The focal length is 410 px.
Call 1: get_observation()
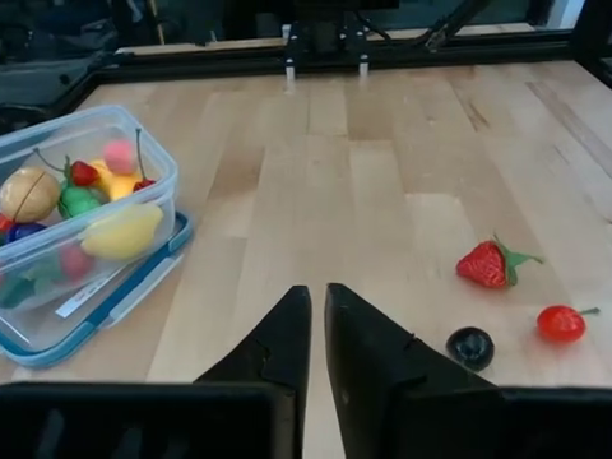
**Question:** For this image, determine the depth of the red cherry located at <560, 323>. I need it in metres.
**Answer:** Its depth is about 0.25 m.

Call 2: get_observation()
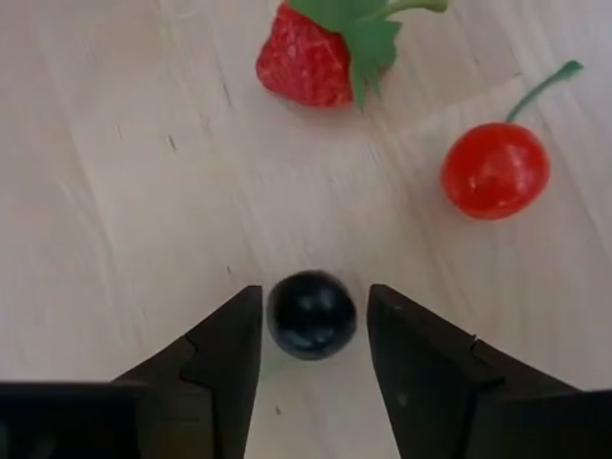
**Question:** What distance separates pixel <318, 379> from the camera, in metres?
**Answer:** About 0.12 m.

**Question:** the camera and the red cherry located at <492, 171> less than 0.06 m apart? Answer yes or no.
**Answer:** no

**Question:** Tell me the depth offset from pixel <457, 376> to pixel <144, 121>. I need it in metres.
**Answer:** Close to 0.07 m.

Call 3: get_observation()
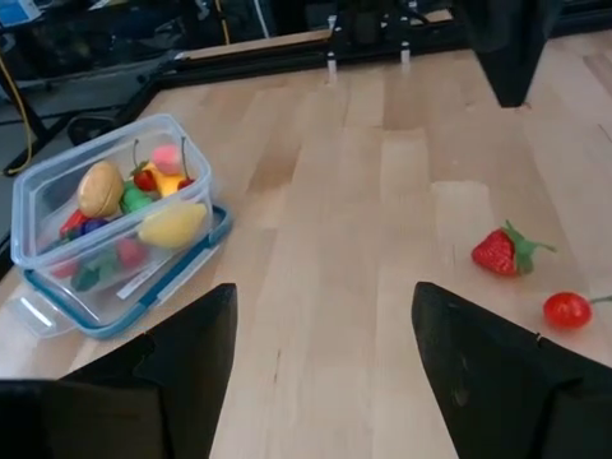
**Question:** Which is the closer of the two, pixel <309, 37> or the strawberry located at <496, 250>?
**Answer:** The strawberry located at <496, 250> is in front.

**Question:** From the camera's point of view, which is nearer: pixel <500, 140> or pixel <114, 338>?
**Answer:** Pixel <114, 338>, it seems.

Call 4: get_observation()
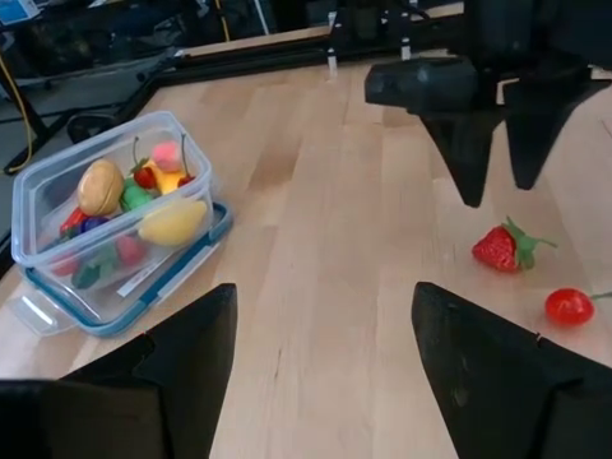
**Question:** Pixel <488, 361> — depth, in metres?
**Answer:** 0.08 m from the camera.

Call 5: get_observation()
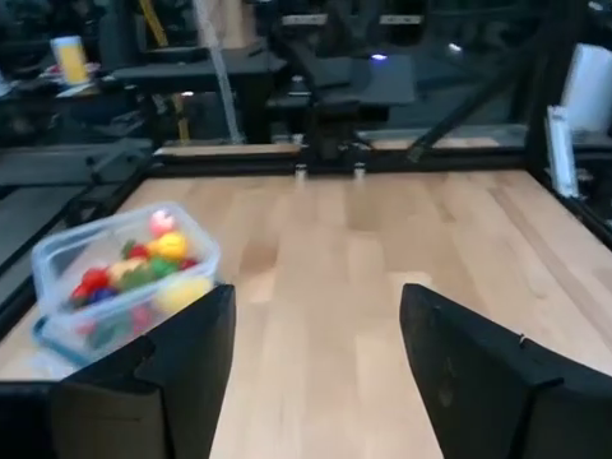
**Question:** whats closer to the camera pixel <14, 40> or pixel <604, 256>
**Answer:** Pixel <604, 256> is nearer.

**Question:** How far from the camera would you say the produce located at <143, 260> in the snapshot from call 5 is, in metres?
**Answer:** Estimated at 0.44 m.

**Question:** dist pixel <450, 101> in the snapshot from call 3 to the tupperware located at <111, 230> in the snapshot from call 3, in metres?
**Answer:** approx 0.40 m

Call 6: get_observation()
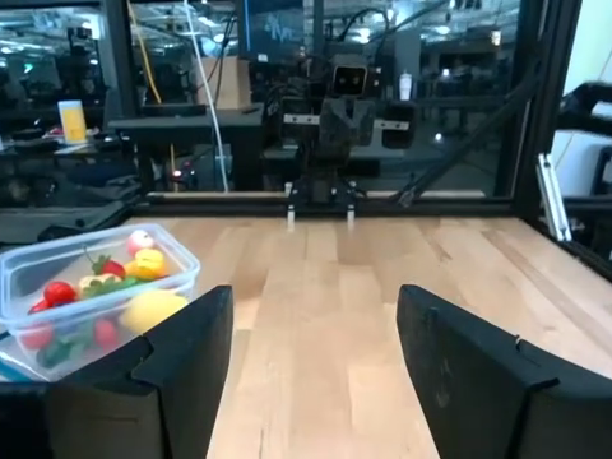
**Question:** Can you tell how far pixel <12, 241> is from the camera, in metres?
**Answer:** Somewhere near 2.75 m.

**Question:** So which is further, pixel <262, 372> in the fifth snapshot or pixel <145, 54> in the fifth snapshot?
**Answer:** It would be pixel <145, 54> in the fifth snapshot.

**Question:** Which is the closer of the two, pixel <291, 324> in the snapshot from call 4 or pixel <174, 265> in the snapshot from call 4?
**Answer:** It's pixel <291, 324> in the snapshot from call 4.

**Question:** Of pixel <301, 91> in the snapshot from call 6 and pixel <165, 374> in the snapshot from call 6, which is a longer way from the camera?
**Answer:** Pixel <301, 91> in the snapshot from call 6, by depth.

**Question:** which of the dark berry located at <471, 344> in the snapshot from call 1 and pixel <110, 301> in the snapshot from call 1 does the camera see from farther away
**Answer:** Pixel <110, 301> in the snapshot from call 1 sits farther back.

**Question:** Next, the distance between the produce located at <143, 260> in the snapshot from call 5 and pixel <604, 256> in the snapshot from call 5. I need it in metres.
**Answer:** 0.55 m

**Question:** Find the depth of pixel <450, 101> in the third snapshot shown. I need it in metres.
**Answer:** The camera is 0.50 m from pixel <450, 101> in the third snapshot shown.

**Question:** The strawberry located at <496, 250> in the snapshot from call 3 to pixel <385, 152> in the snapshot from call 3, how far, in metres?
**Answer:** About 0.18 m, straight-line.

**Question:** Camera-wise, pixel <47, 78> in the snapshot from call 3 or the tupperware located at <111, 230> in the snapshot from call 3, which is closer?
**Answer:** Should be the tupperware located at <111, 230> in the snapshot from call 3.

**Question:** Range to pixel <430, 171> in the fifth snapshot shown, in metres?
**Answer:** That's 0.75 m.

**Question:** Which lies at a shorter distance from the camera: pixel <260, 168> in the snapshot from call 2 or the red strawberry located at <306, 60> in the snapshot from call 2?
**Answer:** Going with the red strawberry located at <306, 60> in the snapshot from call 2.

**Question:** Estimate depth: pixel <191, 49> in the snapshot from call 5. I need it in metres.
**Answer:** Depth: 1.08 m.

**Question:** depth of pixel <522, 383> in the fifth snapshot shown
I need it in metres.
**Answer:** That's 0.06 m.

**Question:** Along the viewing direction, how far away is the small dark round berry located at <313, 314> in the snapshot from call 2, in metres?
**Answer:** The small dark round berry located at <313, 314> in the snapshot from call 2 sits about 0.10 m away.

